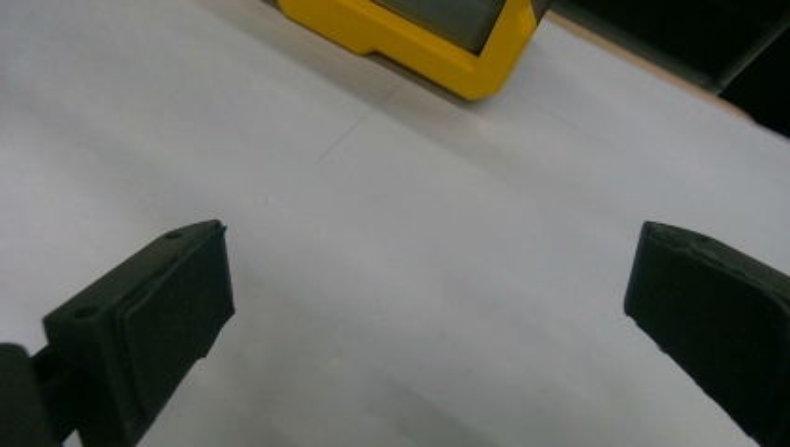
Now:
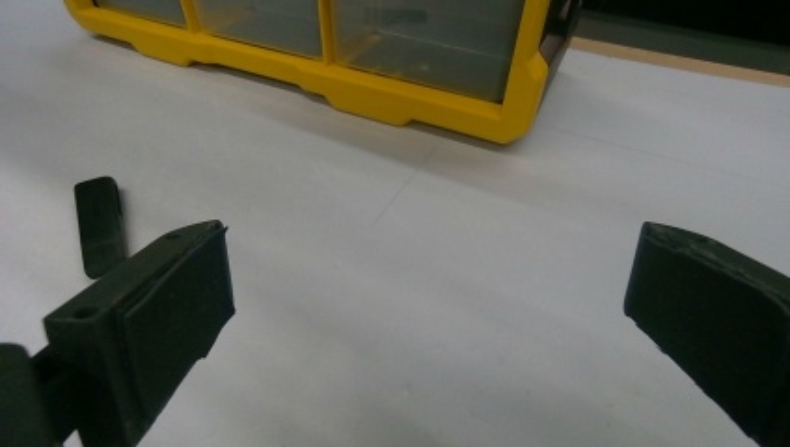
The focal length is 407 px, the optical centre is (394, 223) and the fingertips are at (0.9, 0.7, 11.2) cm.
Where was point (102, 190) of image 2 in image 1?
out of view
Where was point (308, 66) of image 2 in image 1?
out of view
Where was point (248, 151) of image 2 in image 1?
[170, 42]
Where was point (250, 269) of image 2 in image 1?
[158, 190]
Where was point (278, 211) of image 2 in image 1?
[202, 124]
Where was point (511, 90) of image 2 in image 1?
[493, 41]
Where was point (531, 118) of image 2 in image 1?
[506, 78]
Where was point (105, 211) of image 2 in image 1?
out of view
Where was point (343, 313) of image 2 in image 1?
[272, 261]
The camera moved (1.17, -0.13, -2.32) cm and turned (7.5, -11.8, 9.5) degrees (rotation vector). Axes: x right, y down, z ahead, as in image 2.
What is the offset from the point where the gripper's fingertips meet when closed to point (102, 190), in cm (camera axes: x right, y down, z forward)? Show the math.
Match in image 1: out of view, so can't triangulate
Estimated depth ≈ 19.7 cm
Right of the camera ≈ -14.3 cm
Down from the camera ≈ -1.6 cm
From the fingertips = (right, down, depth) - fingertips = (-14.3, -1.6, 19.7) - (0.9, 0.7, 11.2) = (-15.2, -2.3, 8.5) cm
Between the fingers? no
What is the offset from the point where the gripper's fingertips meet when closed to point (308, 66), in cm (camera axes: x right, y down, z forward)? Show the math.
Match in image 1: out of view, so can't triangulate
Estimated depth ≈ 26.7 cm
Right of the camera = (x - centre x) * depth / focal length = (308 - 394) * 26.7 / 407 = -5.6 cm
Down from the camera = (y - centre y) * depth / focal length = (66 - 223) * 26.7 / 407 = -10.3 cm
From the fingertips = (right, down, depth) - fingertips = (-5.6, -10.3, 26.7) - (0.9, 0.7, 11.2) = (-6.5, -11.0, 15.5) cm
Between the fingers? no
